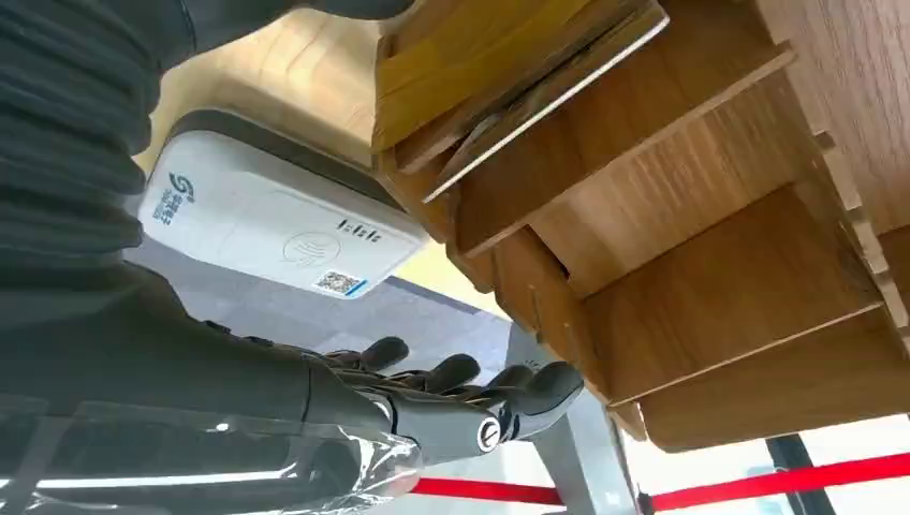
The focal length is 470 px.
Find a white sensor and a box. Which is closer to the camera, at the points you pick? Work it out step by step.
White sensor: at (280, 227), depth ~ 22.0 cm
Box: at (687, 215), depth ~ 18.1 cm
Depths: 18.1 < 22.0
Closer to the camera: box
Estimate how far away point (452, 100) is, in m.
0.129
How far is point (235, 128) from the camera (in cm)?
19.2
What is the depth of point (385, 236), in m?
0.233
